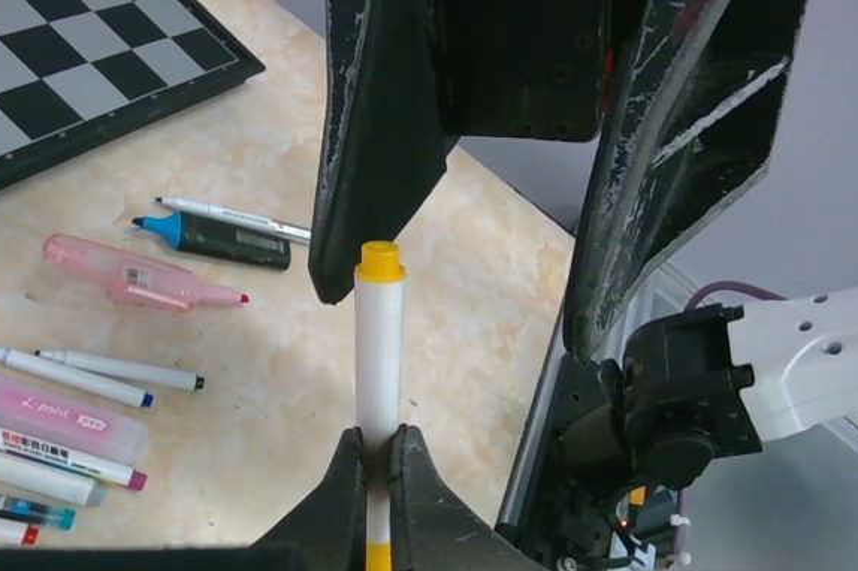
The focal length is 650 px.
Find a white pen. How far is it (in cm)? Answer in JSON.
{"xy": [153, 374], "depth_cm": 34.6}
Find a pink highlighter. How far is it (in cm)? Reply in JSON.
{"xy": [3, 402], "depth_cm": 29.8}
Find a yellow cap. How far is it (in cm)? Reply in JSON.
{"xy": [381, 269], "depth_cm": 11.9}
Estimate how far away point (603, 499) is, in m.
0.447
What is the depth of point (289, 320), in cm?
41.7
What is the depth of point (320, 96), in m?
0.540
